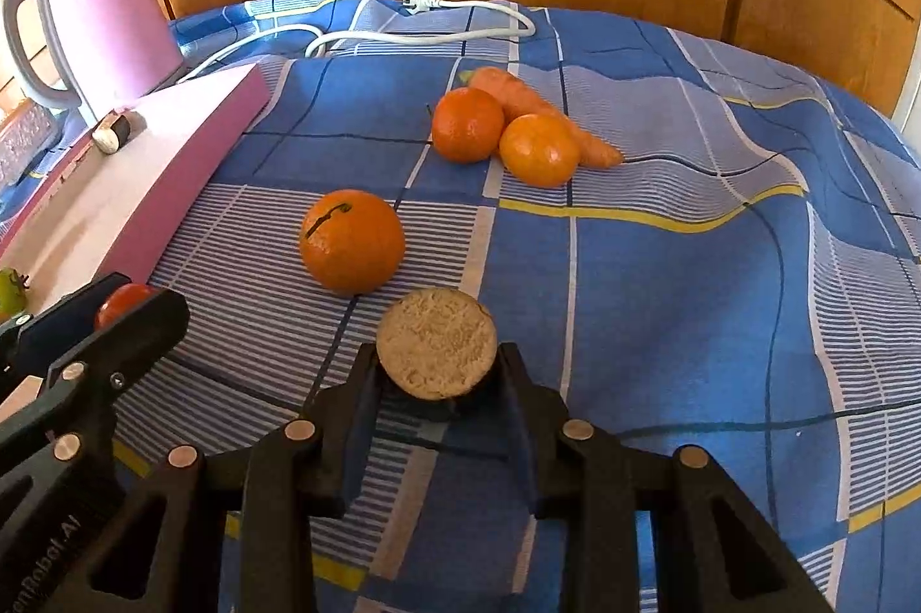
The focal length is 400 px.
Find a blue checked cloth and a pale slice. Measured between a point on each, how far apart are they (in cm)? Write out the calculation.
Blue checked cloth: at (748, 291), depth ~ 11.4 cm
Pale slice: at (436, 338), depth ~ 10.5 cm
Offset in the image plane ~ 11.7 cm
Depth offset = 11.4 - 10.5 = 0.9 cm
Total distance = sqrt(offset in the image plane**2 + depth offset**2) = sqrt(11.7**2 + 0.9**2) = 11.7 cm
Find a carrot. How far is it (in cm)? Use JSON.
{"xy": [518, 99], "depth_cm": 19.4}
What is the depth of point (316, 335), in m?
0.14
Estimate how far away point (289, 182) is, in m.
0.20
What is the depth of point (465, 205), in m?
0.18
